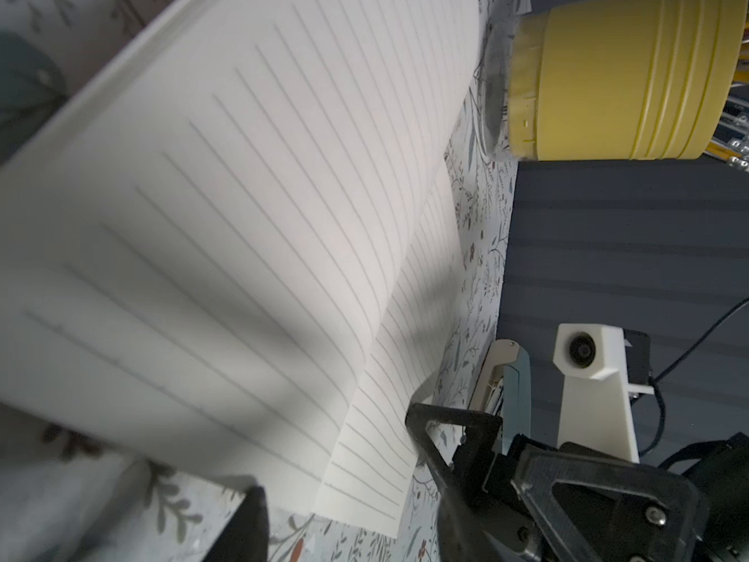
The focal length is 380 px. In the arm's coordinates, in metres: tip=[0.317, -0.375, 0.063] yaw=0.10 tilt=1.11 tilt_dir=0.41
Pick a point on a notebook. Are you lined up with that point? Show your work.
Notebook: pixel (168, 272)
Going straight down, the gripper lands at: (237, 463)
Error right in the picture ~ -0.020 m
Error up in the picture ~ 0.056 m
Picture right, in the arm's axes = (cos(yaw), sin(yaw)) = (cos(0.10), sin(0.10)) = (0.995, 0.100)
Picture up, in the arm's axes = (-sin(yaw), cos(yaw)) = (-0.100, 0.995)
Move = error right * picture right + error up * picture up = -0.020 * (0.995, 0.100) + 0.056 * (-0.100, 0.995) = (-0.026, 0.054) m
Target = tip + move = (0.317, -0.375) + (-0.026, 0.054) = (0.291, -0.321) m
Length of the move = sqrt((-0.026)**2 + 0.054**2) = 0.060 m
Lined up (within 0.02 m)? 0.060 >= 0.02, so no
